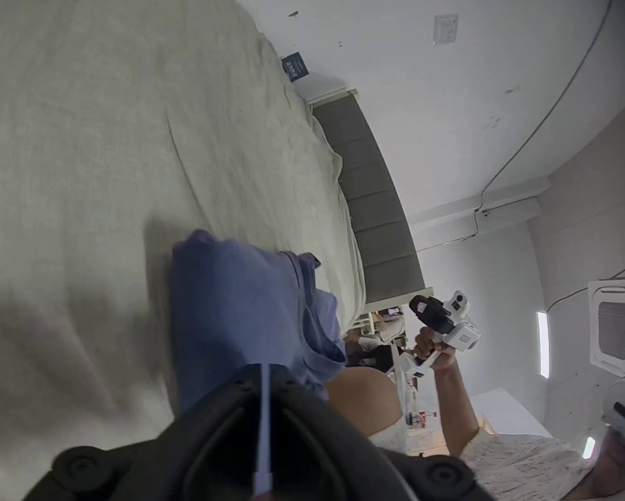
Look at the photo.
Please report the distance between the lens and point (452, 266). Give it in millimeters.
5328 mm
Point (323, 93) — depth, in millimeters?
1367 mm
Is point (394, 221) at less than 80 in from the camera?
Yes
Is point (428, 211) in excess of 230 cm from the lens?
Yes
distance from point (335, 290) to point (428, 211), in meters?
5.00 m
